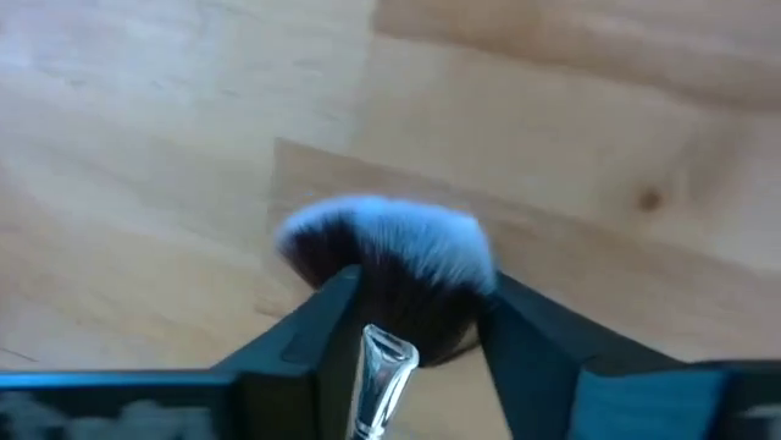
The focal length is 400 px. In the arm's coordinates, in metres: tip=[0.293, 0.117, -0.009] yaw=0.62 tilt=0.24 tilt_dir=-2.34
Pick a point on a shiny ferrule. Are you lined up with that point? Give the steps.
Shiny ferrule: pixel (385, 361)
Where the gripper would land: (426, 285)
Error right in the image ≈ -0.009 m
Error up in the image ≈ -0.019 m
Image right, in the arm's axes = (cos(yaw), sin(yaw)) = (cos(0.62), sin(0.62)) = (0.814, 0.581)
Image up, in the arm's axes = (-sin(yaw), cos(yaw)) = (-0.581, 0.814)
Move = error right · image right + error up · image up = -0.009 · (0.814, 0.581) + (-0.019) · (-0.581, 0.814) = (0.004, -0.021) m
New position = tip + move = (0.293, 0.117) + (0.004, -0.021) = (0.297, 0.096) m
Length of the move = √(0.004² + (-0.021)²) = 0.021 m
Lined up (within 0.02 m)? 0.021 ≥ 0.02, so no
